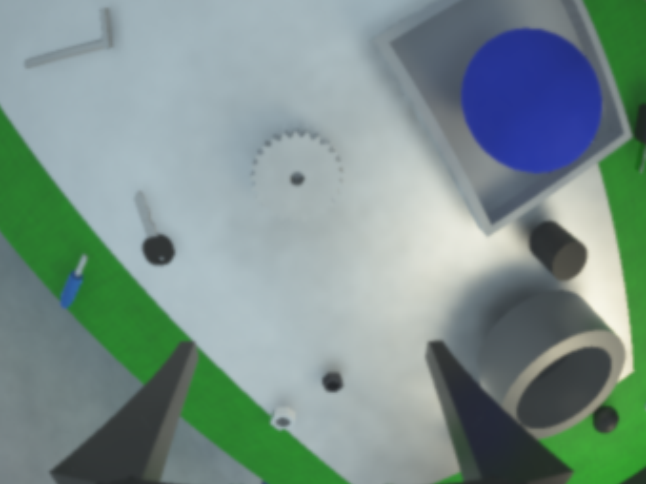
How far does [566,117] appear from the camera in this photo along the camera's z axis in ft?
0.46

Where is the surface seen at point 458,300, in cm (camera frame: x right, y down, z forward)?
(8.6, 3.7, 25.8)

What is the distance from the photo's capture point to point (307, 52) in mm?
191

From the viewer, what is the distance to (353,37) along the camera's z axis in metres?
0.19

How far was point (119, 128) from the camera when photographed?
0.20m

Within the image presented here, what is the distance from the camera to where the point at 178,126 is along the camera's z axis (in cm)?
20.2

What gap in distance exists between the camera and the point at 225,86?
195 millimetres

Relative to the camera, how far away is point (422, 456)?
1.082 feet

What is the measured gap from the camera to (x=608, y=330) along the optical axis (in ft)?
0.73
